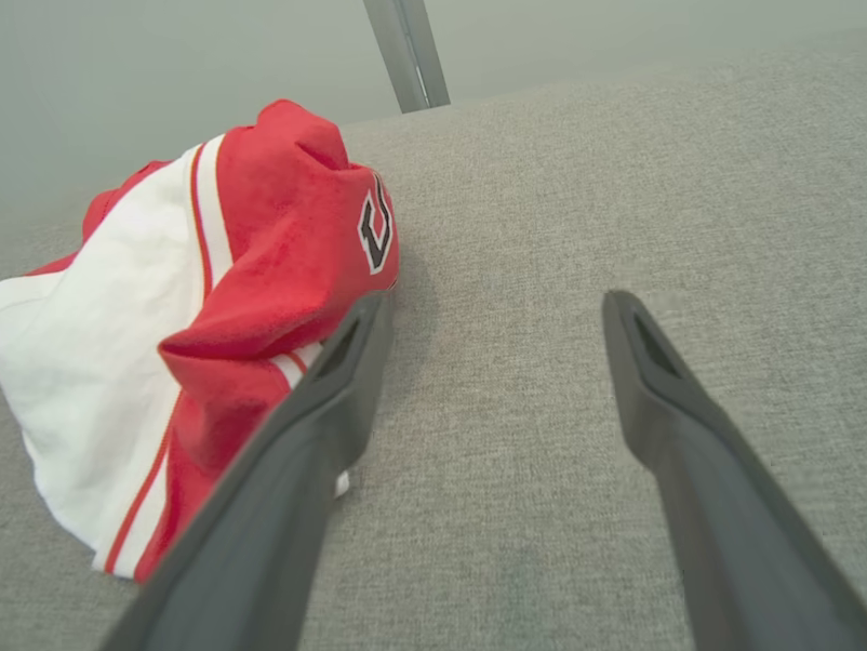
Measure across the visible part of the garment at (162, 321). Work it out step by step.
Real span ≈ 14.8 cm
Endpoints: (35, 474), (329, 123)
Apparent span = √((329 − 35)² + (474 − 123)²) = 458 px
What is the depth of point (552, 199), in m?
0.269
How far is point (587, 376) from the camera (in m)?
0.190
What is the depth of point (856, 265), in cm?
20.0
